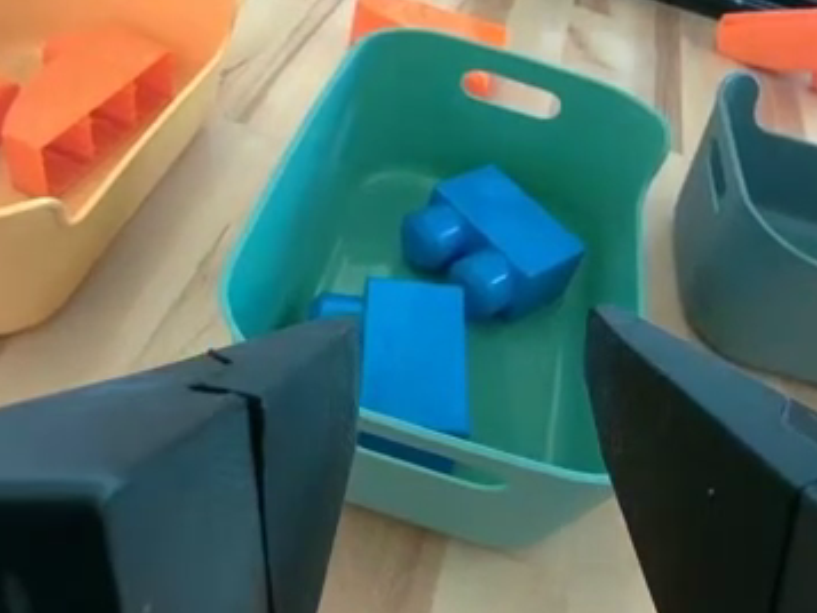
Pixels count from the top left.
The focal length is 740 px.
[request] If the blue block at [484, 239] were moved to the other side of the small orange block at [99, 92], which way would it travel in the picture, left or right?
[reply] left
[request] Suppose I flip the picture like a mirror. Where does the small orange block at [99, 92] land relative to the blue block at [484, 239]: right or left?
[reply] right
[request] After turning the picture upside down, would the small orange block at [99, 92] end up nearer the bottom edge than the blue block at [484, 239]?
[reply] yes
